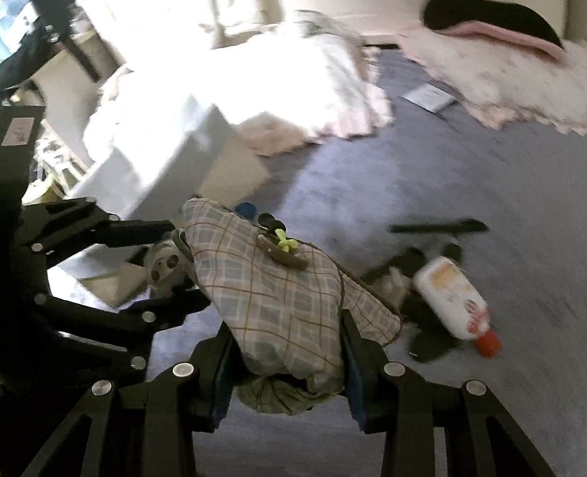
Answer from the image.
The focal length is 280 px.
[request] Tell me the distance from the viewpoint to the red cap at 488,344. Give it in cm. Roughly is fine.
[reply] 23
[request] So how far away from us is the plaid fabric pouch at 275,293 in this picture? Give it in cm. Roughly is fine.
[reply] 10
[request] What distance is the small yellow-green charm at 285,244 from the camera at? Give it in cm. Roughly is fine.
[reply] 11
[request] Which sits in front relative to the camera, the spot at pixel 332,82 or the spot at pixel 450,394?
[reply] spot at pixel 450,394
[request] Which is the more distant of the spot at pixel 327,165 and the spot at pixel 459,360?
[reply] spot at pixel 327,165
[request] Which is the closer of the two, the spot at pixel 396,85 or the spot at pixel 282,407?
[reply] spot at pixel 282,407
